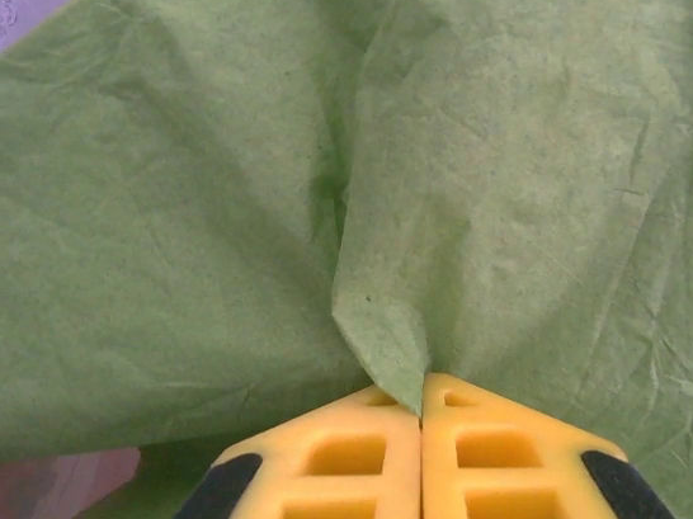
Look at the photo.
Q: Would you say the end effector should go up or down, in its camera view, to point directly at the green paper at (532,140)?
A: Up.
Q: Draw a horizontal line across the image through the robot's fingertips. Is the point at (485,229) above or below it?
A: Above.
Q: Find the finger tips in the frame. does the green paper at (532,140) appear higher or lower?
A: Higher.
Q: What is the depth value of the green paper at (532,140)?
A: 11 cm.
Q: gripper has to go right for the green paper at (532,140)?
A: Yes.
